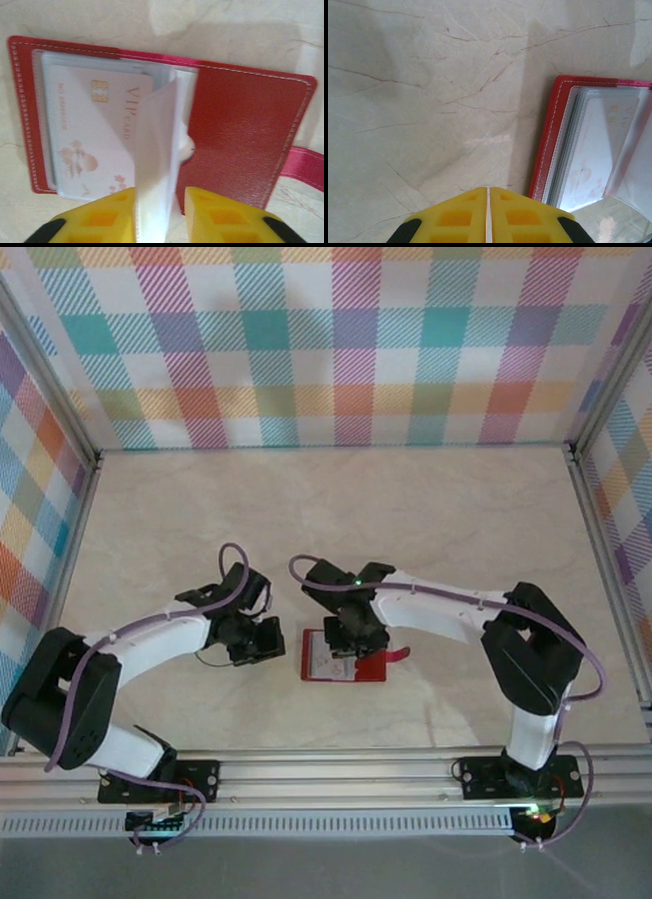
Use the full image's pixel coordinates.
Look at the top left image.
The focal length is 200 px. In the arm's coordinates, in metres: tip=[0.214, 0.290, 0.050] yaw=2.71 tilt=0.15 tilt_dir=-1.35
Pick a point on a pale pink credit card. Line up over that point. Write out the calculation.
Pale pink credit card: pixel (91, 136)
Spot straight below the gripper: (163, 193)
Offset right in the picture ≈ -0.044 m
Offset up in the picture ≈ 0.018 m
Picture right, in the arm's axes = (cos(yaw), sin(yaw)) = (cos(2.71), sin(2.71)) = (-0.908, 0.418)
Picture up, in the arm's axes = (-sin(yaw), cos(yaw)) = (-0.418, -0.908)
Move = offset right · picture right + offset up · picture up = -0.044 · (-0.908, 0.418) + 0.018 · (-0.418, -0.908) = (0.032, -0.035) m
Target = tip + move = (0.214, 0.290) + (0.032, -0.035) = (0.246, 0.255) m
Length of the move = √(0.032² + (-0.035)²) = 0.047 m
Lined up before moving (within 0.02 m)? 0.047 ≥ 0.02, so no
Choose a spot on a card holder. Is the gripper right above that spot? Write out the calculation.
Card holder: pixel (238, 132)
Spot straight below the gripper: (163, 193)
Offset right in the picture ≈ 0.041 m
Offset up in the picture ≈ 0.020 m
Picture right, in the arm's axes = (cos(yaw), sin(yaw)) = (cos(2.71), sin(2.71)) = (-0.908, 0.418)
Picture up, in the arm's axes = (-sin(yaw), cos(yaw)) = (-0.418, -0.908)
Move = offset right · picture right + offset up · picture up = 0.041 · (-0.908, 0.418) + 0.020 · (-0.418, -0.908) = (-0.046, -0.001) m
Target = tip + move = (0.214, 0.290) + (-0.046, -0.001) = (0.168, 0.289) m
Length of the move = √((-0.046)² + (-0.001)²) = 0.046 m
Lined up (within 0.02 m)? 0.046 ≥ 0.02, so no
